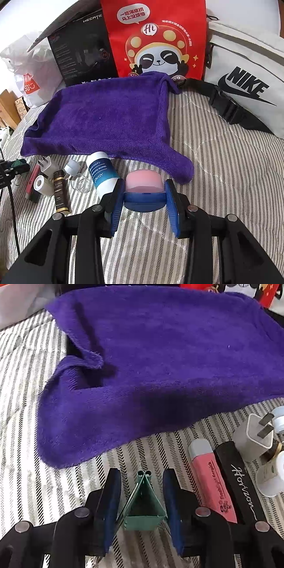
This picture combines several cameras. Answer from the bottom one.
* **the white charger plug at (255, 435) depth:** 5.2 in
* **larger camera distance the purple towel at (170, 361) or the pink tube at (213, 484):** the purple towel
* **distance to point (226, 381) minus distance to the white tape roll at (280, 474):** 1.2 in
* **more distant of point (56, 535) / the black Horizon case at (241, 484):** the black Horizon case at (241, 484)
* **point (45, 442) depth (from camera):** 5.0 in
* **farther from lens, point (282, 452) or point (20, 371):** point (20, 371)
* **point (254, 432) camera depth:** 5.3 in
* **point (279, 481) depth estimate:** 4.5 in
